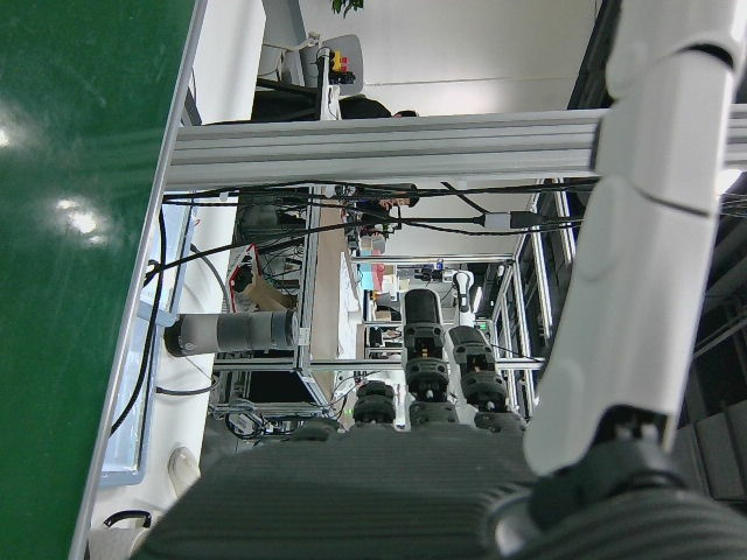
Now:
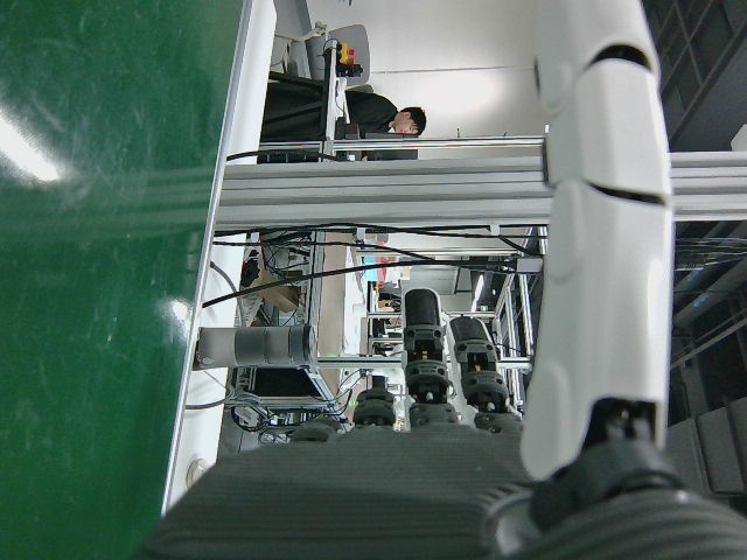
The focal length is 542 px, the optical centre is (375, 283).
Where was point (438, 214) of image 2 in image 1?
[406, 169]
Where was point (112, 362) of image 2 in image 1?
[42, 250]
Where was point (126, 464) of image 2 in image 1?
[59, 361]
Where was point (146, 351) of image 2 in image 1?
[84, 254]
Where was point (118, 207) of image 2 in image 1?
[50, 95]
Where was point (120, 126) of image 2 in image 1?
[54, 17]
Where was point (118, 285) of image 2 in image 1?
[49, 174]
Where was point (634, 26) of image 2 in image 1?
moved
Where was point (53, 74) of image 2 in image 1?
out of view
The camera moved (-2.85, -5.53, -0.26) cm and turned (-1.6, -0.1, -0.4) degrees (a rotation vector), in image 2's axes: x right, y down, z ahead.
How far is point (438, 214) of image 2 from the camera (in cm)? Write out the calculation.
In image 1: (406, 169)
Lens distortion: small
Corrected for the turn = (406, 169) rotated by (1.6, 0.1, 0.4) degrees = (408, 153)
Disparity in y = 153 - 214 = -61 px
Pixels from centre = 153 - 283 = -130 px
Depth = (focal length · move down - pixels from centre · move ahead) / disparity = (542 · (-5.53) - (-130) · (-0.26)) / (-61) = (-2997.26 - 33.8) / (-61) = -3031.06 / (-61) = 49.7 cm
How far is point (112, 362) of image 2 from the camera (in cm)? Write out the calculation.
In image 1: (42, 250)
Lens distortion: small
Corrected for the turn = (42, 250) rotated by (1.6, 0.1, 0.4) degrees = (43, 232)
Disparity in y = 232 - 362 = -130 px
Pixels from centre = 232 - 283 = -51 px
Depth = (focal length · move down - pixels from centre · move ahead) / disparity = (542 · (-5.53) - (-51) · (-0.26)) / (-130) = (-2997.26 - 13.26) / (-130) = -3010.52 / (-130) = 23.2 cm
